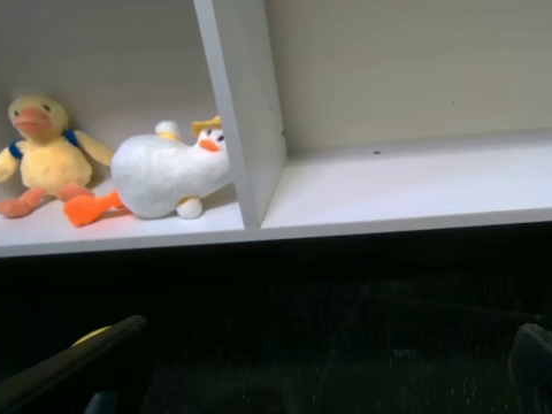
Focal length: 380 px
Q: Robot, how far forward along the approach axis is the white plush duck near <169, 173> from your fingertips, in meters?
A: 0.224 m.
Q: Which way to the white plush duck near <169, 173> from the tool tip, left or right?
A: Left.
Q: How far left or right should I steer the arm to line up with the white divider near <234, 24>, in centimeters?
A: Left 8.1 cm.
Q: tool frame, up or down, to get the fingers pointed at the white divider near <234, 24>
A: Up.
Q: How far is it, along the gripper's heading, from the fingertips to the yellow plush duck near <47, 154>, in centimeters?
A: 29.6 cm.
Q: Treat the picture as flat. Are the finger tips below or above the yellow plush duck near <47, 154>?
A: Below.
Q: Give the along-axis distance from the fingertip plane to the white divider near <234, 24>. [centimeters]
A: 24.8 cm.
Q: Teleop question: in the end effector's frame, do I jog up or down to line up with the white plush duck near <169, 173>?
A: Down.
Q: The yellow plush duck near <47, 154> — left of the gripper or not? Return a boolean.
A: True
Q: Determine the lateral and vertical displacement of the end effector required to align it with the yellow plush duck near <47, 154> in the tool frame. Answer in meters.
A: Left 0.307 m, down 0.061 m.
